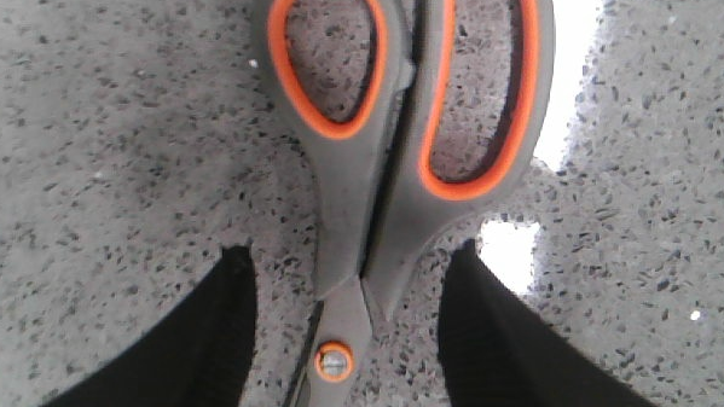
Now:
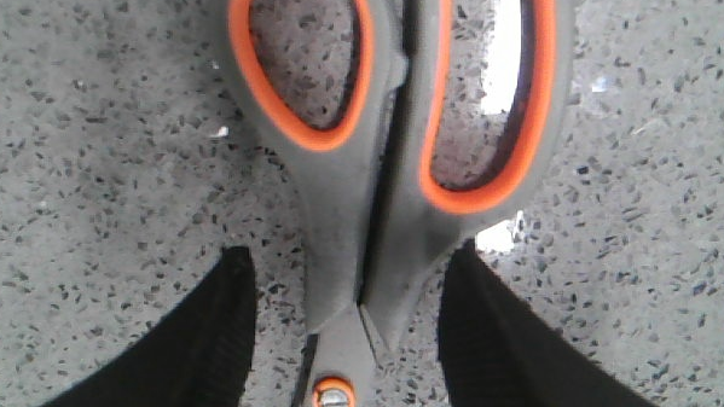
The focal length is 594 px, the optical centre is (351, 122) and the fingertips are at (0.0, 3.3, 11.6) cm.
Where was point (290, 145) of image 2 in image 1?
[311, 132]
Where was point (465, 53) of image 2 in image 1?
[465, 65]
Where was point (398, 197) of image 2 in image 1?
[399, 183]
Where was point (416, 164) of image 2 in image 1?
[416, 156]
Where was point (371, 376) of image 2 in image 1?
[368, 345]
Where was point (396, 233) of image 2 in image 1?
[396, 215]
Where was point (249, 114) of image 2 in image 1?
[278, 105]
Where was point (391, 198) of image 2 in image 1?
[393, 184]
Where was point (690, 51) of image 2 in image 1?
[657, 74]
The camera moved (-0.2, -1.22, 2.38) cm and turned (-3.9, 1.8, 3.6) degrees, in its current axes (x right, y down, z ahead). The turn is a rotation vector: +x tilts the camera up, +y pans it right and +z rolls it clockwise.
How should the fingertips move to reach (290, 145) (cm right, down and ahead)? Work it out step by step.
Match in image 1: (311, 132)
Lens distortion: small
Without the rotation = (311, 132) rotated by (3.9, -1.8, -3.6) degrees = (292, 95)
Shift in y = 95 − 145 = -50 px
Pixels from centre = 95 − 122 = -27 px
Depth = (focal length × move down − pixels from centre × move ahead) ÷ shift = (594 × (-1.22) − (-27) × 2.38) ÷ (-50) = (-724.68 − (-64.26)) ÷ (-50) = -660.42 ÷ (-50) = 13.2 cm
Right of the camera = (x − centre x) × depth ÷ focal length = (290 − 351) × 13.2 ÷ 594 = -1.4 cm
Down from the camera = (y − centre y) × depth ÷ focal length = (145 − 122) × 13.2 ÷ 594 = 0.5 cm
From the fingertips = (right, down, depth) − fingertips = (-1.4, 0.5, 13.2) − (0.0, 3.3, 11.6) = (-1.4, -2.8, 1.6) cm
If I closed now, would that point be between the fingertips? no
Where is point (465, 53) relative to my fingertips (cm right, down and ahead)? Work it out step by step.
Match in image 1: (465, 65)
Lens distortion: small
Without the rotation = (465, 65) rotated by (3.9, -1.8, -3.6) degrees = (442, 18)
Shift in y = 18 − 53 = -35 px
Pixels from centre = 18 − 122 = -104 px
Depth = (focal length × move down − pixels from centre × move ahead) ÷ shift = (594 × (-1.22) − (-104) × 2.38) ÷ (-35) = (-724.68 − (-247.52)) ÷ (-35) = -477.16 ÷ (-35) = 13.6 cm
Right of the camera = (x − centre x) × depth ÷ focal length = (465 − 351) × 13.6 ÷ 594 = 2.6 cm
Down from the camera = (y − centre y) × depth ÷ focal length = (53 − 122) × 13.6 ÷ 594 = -1.6 cm
From the fingertips = (right, down, depth) − fingertips = (2.6, -1.6, 13.6) − (0.0, 3.3, 11.6) = (2.6, -4.9, 2.0) cm
If I closed now, would that point be between the fingertips? no
